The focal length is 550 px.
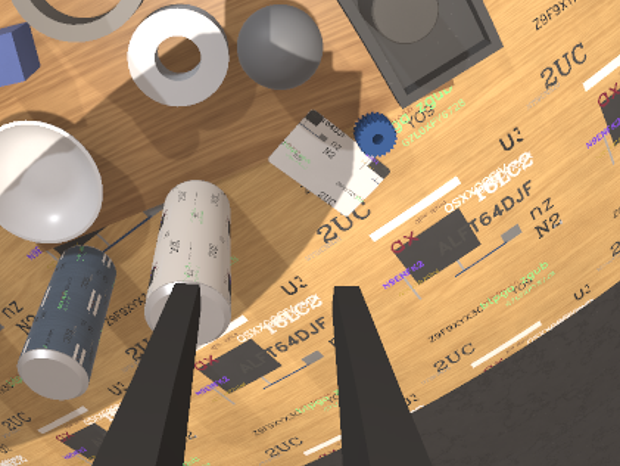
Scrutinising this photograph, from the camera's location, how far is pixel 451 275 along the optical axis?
511mm

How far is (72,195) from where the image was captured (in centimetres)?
40.6

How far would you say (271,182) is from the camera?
431 mm

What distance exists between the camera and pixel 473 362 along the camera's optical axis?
58.9cm

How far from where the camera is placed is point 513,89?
1.358 feet

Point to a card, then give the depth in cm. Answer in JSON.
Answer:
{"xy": [329, 162], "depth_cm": 42.5}

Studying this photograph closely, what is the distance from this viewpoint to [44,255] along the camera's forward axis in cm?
44.3

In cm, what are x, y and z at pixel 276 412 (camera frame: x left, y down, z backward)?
(3.5, 20.1, -59.1)

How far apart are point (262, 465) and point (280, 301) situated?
10.93 inches

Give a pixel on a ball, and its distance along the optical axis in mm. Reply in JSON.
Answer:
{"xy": [280, 46], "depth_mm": 315}

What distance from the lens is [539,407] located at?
2149 mm

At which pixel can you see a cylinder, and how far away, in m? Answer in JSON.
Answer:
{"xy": [398, 5], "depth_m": 0.319}

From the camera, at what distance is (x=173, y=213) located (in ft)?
1.245

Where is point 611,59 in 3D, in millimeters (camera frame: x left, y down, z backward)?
(-266, -141, -410)

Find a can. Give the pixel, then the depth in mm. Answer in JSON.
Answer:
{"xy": [195, 255], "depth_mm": 333}

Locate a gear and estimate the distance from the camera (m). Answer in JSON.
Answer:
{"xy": [374, 134], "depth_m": 0.398}

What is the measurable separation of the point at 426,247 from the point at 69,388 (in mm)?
320
